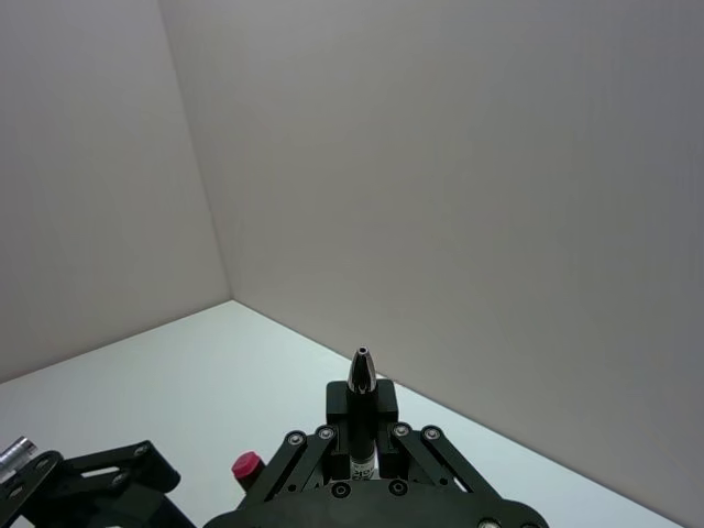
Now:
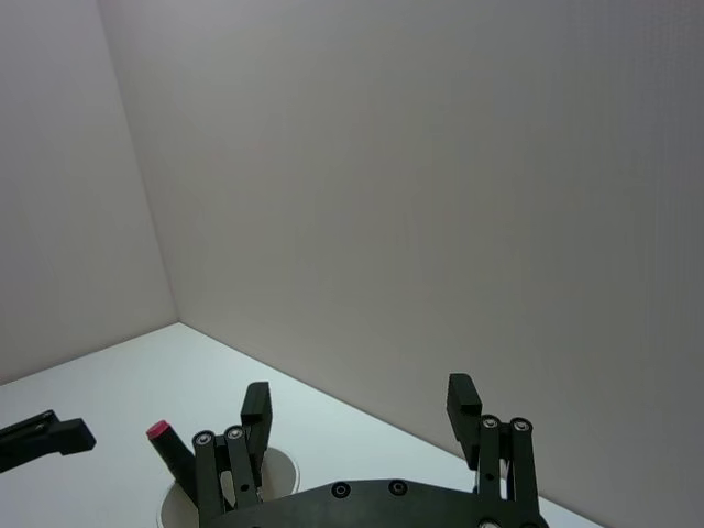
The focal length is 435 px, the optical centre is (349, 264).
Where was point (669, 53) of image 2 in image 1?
out of view
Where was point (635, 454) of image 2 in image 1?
out of view
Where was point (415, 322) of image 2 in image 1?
[526, 314]
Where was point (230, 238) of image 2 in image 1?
[293, 213]
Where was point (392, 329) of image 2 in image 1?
[493, 320]
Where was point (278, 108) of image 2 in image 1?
[359, 62]
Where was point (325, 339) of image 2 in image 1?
[404, 326]
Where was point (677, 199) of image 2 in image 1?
out of view
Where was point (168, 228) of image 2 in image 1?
[222, 202]
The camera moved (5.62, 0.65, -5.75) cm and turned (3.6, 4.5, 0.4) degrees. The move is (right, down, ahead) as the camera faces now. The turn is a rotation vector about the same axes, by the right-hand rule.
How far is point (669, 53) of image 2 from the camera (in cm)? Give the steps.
Match in image 1: out of view, so can't triangulate
Estimated depth ≈ 23.5 cm
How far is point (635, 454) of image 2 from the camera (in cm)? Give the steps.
Match in image 1: out of view, so can't triangulate
Estimated depth ≈ 30.8 cm
